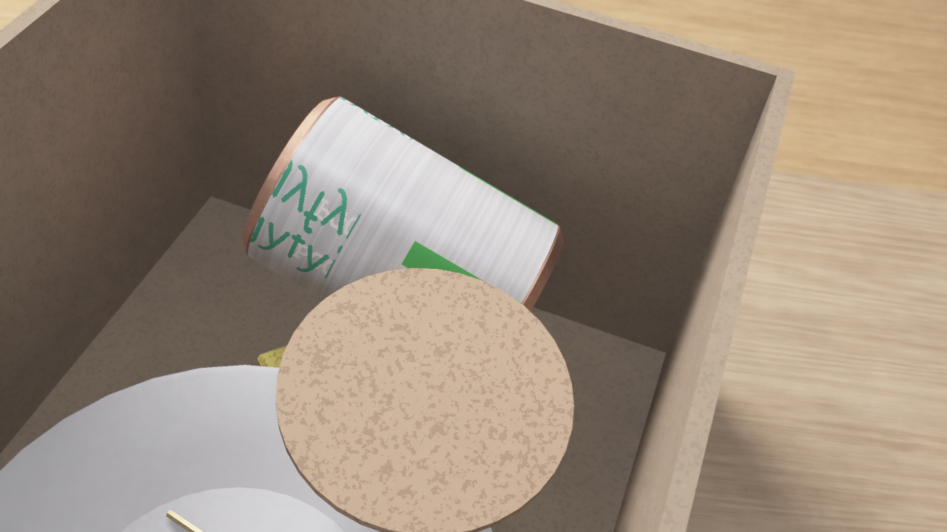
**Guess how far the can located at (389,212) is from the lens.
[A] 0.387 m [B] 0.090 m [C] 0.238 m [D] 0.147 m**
[A]

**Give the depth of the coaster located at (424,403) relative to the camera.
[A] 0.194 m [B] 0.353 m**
[B]

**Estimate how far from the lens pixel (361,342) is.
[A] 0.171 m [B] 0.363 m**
[B]

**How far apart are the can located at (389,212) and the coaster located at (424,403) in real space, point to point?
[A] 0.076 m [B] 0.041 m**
[A]

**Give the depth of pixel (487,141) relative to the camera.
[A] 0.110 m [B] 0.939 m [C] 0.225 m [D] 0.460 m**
[D]

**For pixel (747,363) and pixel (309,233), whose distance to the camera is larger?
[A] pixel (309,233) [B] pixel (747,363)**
[B]

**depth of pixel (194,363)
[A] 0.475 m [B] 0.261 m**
[A]

